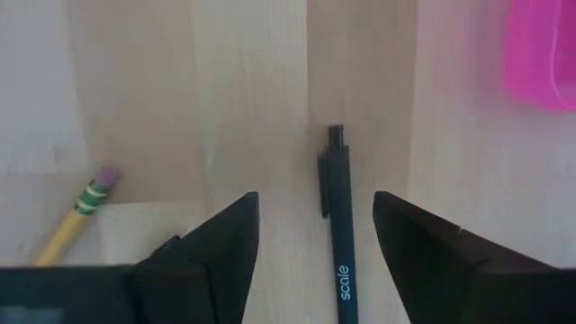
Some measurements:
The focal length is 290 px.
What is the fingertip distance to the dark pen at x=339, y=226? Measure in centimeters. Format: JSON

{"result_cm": 3.4}

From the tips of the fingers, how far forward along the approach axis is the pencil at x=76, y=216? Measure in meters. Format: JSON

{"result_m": 0.008}

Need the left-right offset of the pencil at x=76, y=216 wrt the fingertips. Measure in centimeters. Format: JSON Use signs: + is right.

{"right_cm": -9.8}

